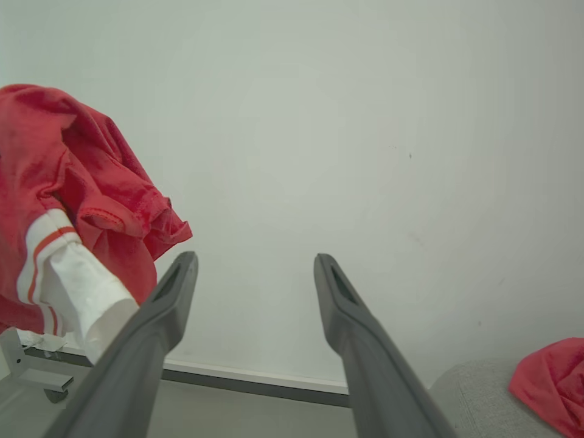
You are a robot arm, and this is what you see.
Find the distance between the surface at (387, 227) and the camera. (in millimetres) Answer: 608 millimetres, roughly.
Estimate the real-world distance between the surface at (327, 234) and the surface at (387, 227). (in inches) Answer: My estimate is 4.6 inches.
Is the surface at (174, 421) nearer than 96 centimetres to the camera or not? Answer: Yes.
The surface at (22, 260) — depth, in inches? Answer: The surface at (22, 260) sits about 5.4 inches away.
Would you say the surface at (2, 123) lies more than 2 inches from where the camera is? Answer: Yes.
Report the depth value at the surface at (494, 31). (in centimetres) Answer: About 51.3 centimetres from the camera.
